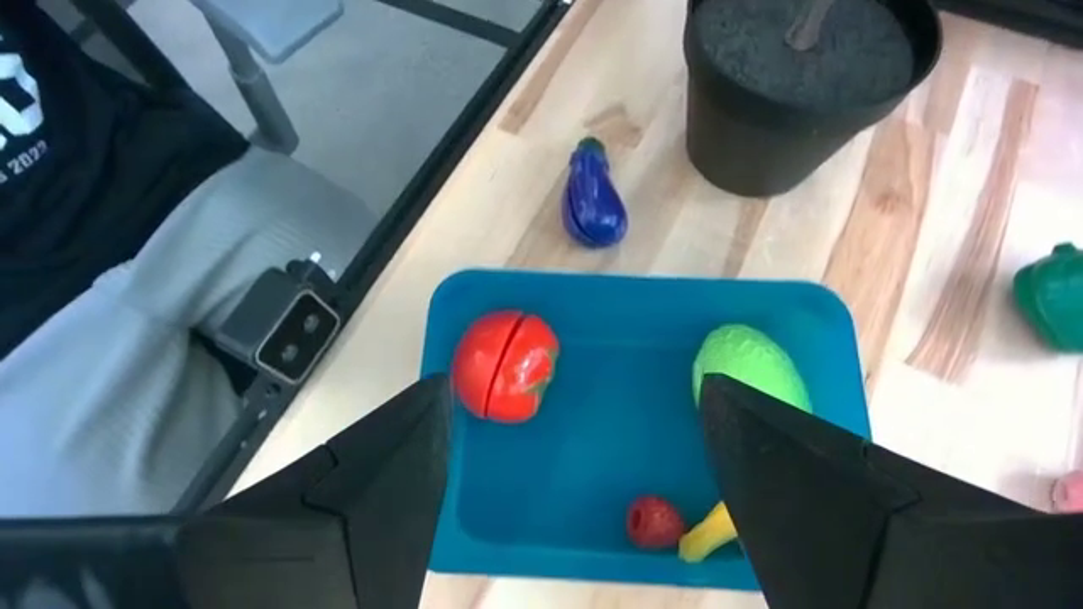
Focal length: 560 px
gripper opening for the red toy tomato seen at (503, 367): 0.046 m.
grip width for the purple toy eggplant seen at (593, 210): 0.031 m.
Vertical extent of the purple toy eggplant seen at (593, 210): 0.029 m.
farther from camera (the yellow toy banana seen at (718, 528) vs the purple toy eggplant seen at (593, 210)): The purple toy eggplant.
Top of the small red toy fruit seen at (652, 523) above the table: 0.021 m.
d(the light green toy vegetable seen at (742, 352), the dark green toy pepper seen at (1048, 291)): 0.171 m.
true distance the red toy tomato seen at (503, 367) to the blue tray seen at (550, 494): 0.075 m.
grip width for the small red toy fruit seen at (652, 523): 0.025 m.
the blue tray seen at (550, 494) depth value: 0.275 m.
